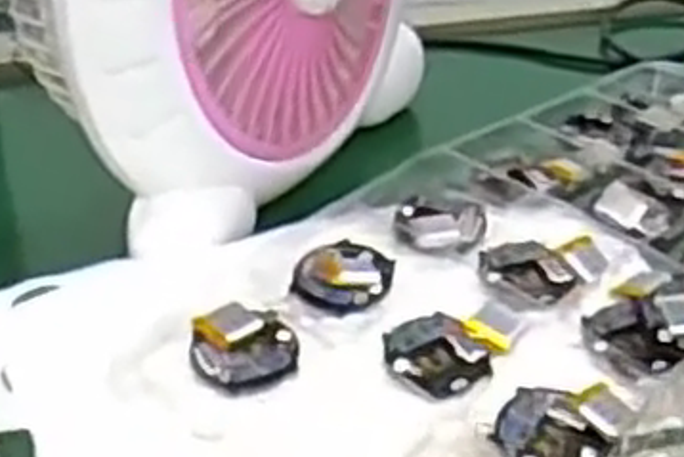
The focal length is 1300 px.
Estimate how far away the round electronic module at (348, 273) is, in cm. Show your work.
Edge pixels: (291, 276), (393, 276)
Real span ≈ 4.5 cm
Span in pixels = 393 - 291 = 102 px
Distance = focal length × real span / span in pixels = 1300 × 4.5 / 102 = 57.4 cm
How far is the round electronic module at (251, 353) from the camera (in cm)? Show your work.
Edge pixels: (188, 349), (300, 349)
Real span ≈ 4.6 cm
Span in pixels = 300 - 188 = 112 px
Distance = focal length × real span / span in pixels = 1300 × 4.6 / 112 = 53.4 cm
